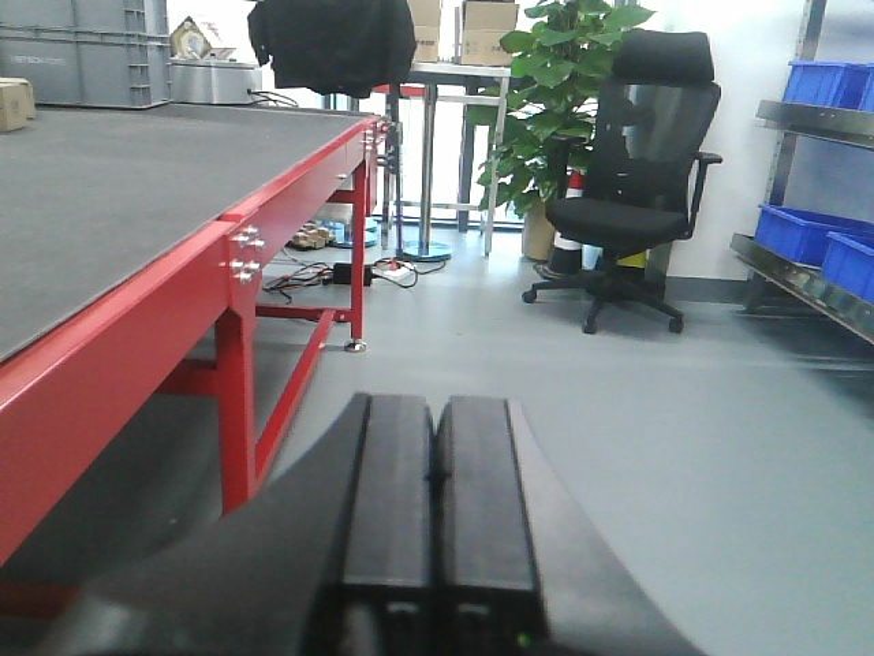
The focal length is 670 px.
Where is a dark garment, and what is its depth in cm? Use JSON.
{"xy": [333, 43], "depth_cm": 244.3}
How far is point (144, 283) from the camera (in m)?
0.607
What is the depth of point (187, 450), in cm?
170.0
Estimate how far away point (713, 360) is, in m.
2.475
